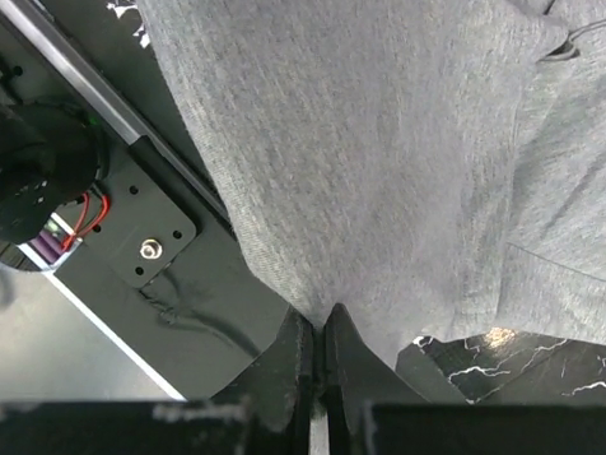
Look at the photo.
How much more distant from the viewpoint is the surface at (82, 238) than the surface at (251, 226)?
=> 22.9 centimeters
What's nearer the camera in this picture, the grey shirt at (359, 128) or the surface at (97, 361)?
=> the grey shirt at (359, 128)
How far does the surface at (471, 310) lie from the point of view of this shot?
=> 30.2 centimeters
When you look at this picture and think about how far things are from the camera, which would you say is nearer, the surface at (308, 366) or the surface at (138, 249)?
=> the surface at (308, 366)
Tell me the distance from the viewpoint to the surface at (548, 286).
=> 31.6 centimeters
What distance is there between the surface at (308, 366) and the grey shirt at (359, 128)?
=> 7.3 centimeters
